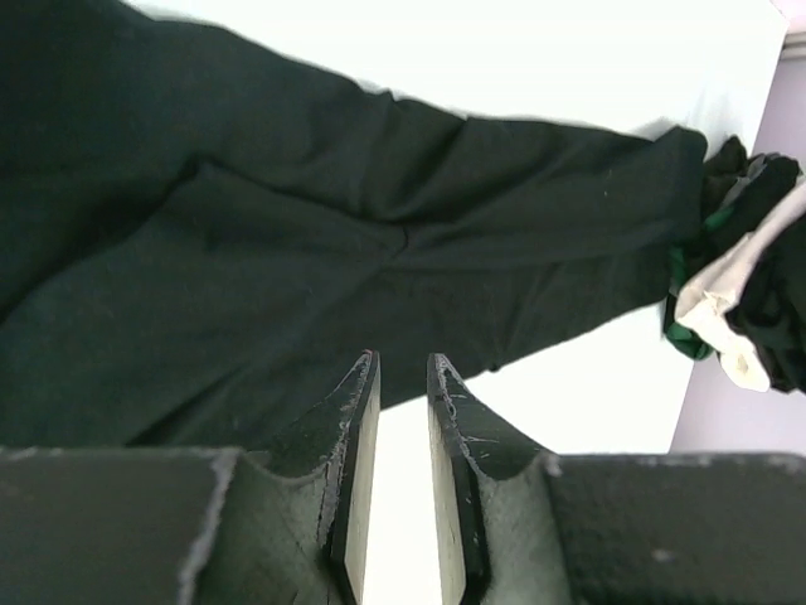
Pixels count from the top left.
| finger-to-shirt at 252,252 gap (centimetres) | 13 |
